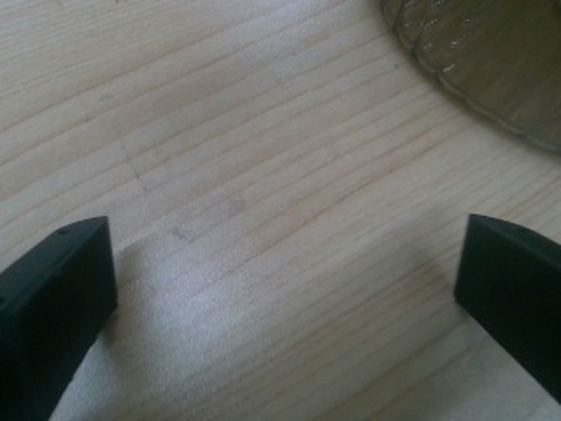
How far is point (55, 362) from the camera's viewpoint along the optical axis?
0.201ft

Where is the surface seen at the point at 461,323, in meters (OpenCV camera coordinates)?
(0.047, 0.029, 0.103)

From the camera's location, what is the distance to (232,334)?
0.315 feet

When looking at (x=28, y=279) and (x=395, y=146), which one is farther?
(x=395, y=146)

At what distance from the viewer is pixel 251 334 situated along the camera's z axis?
0.10m

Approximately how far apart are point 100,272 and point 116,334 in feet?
0.08

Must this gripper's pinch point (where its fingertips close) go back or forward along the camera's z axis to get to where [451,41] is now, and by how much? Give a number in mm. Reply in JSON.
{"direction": "forward", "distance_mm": 21}

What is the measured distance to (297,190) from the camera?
0.11 meters

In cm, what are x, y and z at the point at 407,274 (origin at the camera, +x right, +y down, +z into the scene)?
(3.4, 1.7, 10.6)

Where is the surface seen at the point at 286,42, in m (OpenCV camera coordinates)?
(0.002, -0.058, 0.133)

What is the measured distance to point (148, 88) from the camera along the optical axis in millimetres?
121

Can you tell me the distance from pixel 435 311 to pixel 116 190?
0.308ft

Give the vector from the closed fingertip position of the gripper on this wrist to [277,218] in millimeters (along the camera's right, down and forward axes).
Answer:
(0, -5, -5)

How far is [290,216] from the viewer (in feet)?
0.36

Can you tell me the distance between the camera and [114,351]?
92mm

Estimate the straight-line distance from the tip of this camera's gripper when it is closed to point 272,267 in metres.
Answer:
0.01

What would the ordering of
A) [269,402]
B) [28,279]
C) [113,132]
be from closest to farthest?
[28,279] → [269,402] → [113,132]

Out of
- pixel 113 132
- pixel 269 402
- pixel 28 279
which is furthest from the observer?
pixel 113 132

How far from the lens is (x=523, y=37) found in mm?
137

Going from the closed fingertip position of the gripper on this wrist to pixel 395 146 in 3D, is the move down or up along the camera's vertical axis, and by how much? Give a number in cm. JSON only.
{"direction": "up", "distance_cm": 2.7}

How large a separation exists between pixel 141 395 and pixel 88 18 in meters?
0.13

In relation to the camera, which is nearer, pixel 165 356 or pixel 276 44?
pixel 165 356

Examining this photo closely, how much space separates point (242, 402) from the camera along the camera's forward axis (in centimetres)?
9.0

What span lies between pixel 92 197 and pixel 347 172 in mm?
76

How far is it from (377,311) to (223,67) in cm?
9.0

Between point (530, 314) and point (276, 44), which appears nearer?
point (530, 314)
